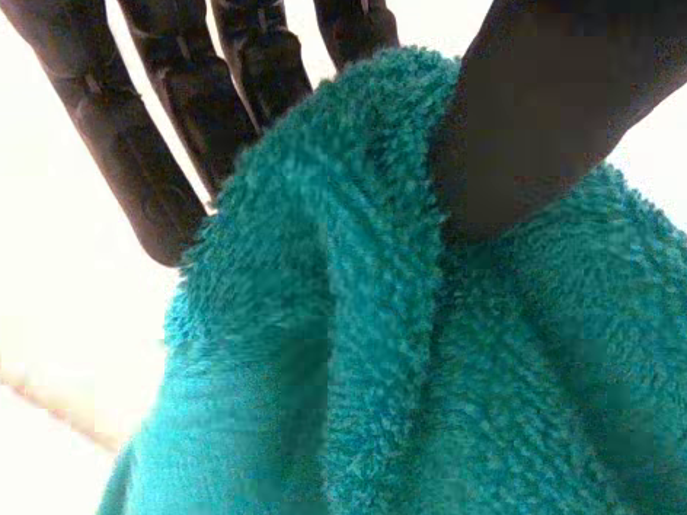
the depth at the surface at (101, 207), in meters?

0.495 meters

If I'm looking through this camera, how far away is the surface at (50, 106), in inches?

18.3 inches

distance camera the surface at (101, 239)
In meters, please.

0.501 meters

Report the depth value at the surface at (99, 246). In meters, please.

0.502 meters

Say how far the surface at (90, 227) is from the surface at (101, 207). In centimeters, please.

2.0 centimeters

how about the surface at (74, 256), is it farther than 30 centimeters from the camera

yes

